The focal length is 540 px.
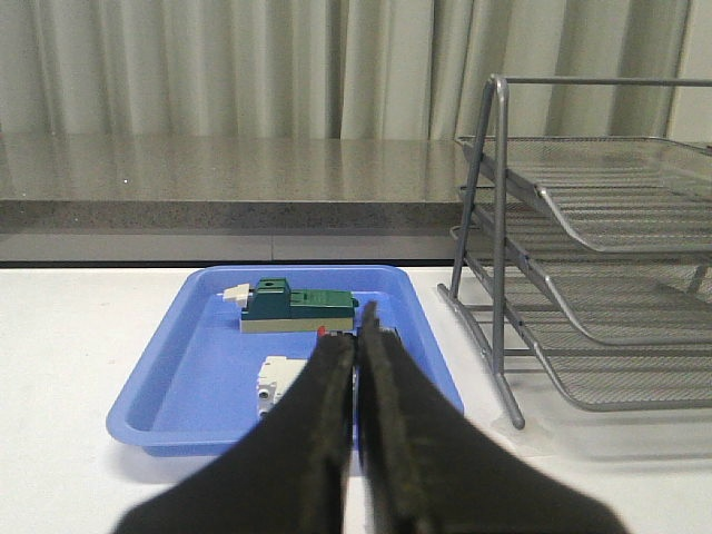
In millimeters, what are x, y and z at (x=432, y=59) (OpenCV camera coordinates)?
(172, -418, 1252)

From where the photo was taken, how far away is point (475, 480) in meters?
0.06

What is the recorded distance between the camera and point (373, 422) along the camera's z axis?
89 mm

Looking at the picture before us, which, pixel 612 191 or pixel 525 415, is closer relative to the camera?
pixel 525 415

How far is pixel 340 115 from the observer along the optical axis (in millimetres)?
1294

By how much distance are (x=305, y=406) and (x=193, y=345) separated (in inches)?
19.39

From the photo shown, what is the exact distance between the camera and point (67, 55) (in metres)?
1.19

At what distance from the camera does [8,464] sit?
39.0 cm

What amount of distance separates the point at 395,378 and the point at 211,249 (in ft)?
2.26

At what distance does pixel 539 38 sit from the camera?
1262mm

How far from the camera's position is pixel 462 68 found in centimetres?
125.3

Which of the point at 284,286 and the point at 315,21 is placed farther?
the point at 315,21

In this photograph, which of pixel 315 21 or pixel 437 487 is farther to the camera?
pixel 315 21

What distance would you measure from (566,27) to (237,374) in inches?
44.53

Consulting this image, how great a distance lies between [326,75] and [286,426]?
48.16 inches

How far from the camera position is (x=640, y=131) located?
1.33 meters

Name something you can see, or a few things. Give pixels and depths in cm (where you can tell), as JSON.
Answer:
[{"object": "tray", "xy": [179, 379], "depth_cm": 48.6}, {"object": "button", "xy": [320, 329]}]

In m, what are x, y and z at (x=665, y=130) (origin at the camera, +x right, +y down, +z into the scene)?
(0.745, -0.269, 1.327)
